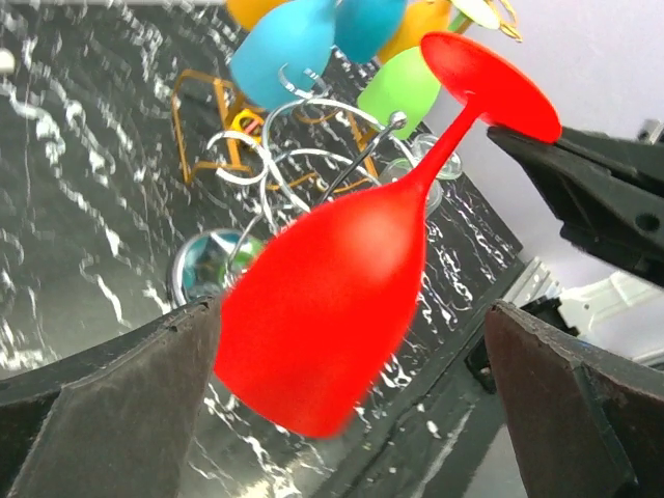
For this image, determine the depth of pixel (295, 156). Answer in centimeters. Answer in JSON.
Answer: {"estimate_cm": 71.6}
So how far away from us is pixel (646, 116) in this picture in centimeters? Answer in JSON.
Answer: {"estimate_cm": 73.1}
Checking: how far is pixel (507, 242) from my camera right now in centimeters? Answer in JSON.
Answer: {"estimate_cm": 93.0}
Need depth of pixel (533, 412) from the camera. Answer in centimeters. Answer in JSON.
Answer: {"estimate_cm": 10.6}
the depth at pixel (169, 216) in centimeters? Answer in JSON.
Answer: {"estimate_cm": 54.8}
